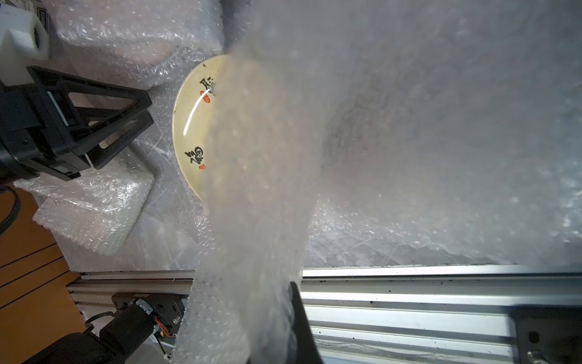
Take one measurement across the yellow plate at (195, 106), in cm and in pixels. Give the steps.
Real span ≈ 12.6 cm
Opposite edges: (185, 179), (204, 61)
Span in the image = √((204 - 185)² + (179 - 61)²) = 120 px
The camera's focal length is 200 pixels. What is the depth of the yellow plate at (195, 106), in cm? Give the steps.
Distance from the camera = focal length × real span / span in the image = 200 × 12.6 / 120 = 21.0 cm
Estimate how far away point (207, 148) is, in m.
0.235
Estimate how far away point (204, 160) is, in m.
0.243
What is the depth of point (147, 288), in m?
0.378
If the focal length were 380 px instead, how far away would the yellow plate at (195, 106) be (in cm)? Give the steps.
Distance from the camera = focal length × real span / span in the image = 380 × 12.6 / 120 = 39.9 cm
